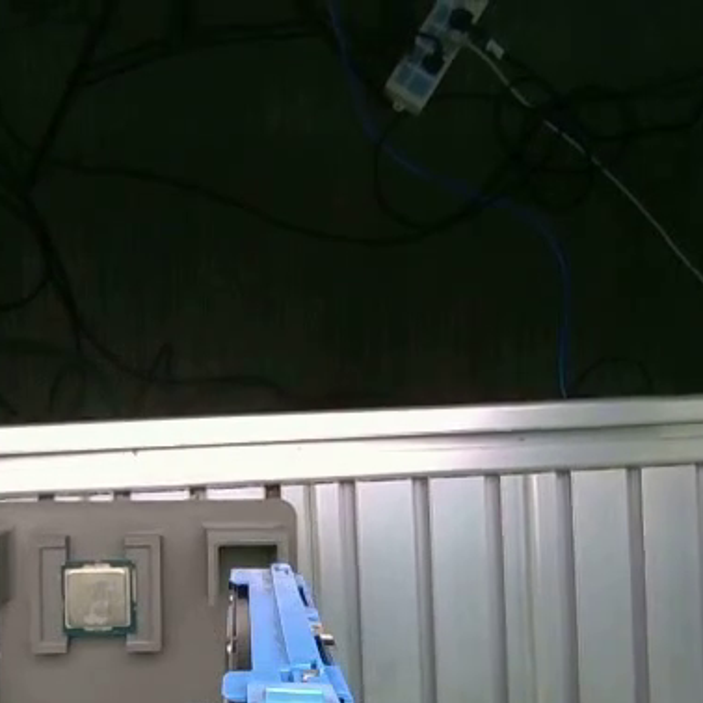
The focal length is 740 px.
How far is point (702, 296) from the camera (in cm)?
126.5
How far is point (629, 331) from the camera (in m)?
1.260
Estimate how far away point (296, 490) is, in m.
0.390
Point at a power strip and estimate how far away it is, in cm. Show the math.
Location: (423, 66)
Opposite edges: (415, 38), (453, 61)
Size in pixels = sqrt((453 - 415)^2 + (61 - 38)^2) = 44 px
True size: about 7.5 cm
Depth = focal length * true size / size in pixels = 740 * 7.5 / 44 = 126.1 cm
